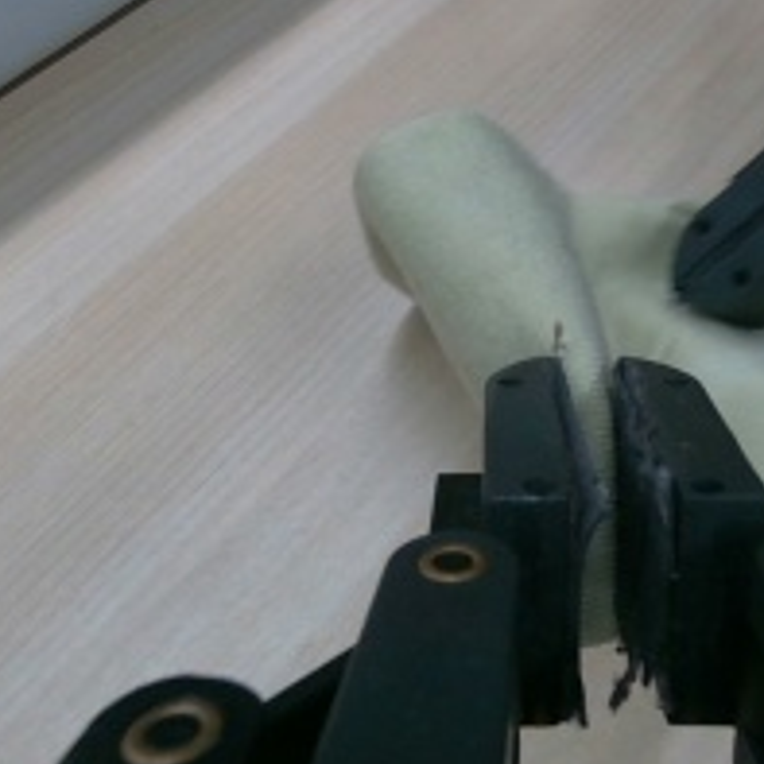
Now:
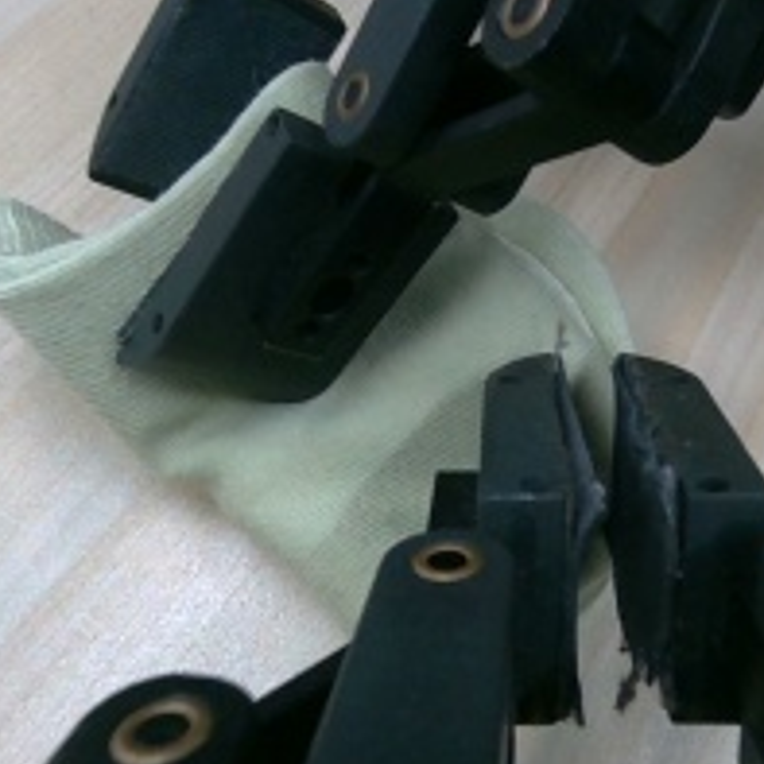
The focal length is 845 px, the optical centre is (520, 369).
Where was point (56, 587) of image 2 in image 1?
hidden
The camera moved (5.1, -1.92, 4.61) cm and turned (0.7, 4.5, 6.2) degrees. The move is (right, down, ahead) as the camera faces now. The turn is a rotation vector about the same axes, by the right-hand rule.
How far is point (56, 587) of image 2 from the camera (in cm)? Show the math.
Same point in image 1: hidden, so can't triangulate
Depth ~ 11.6 cm
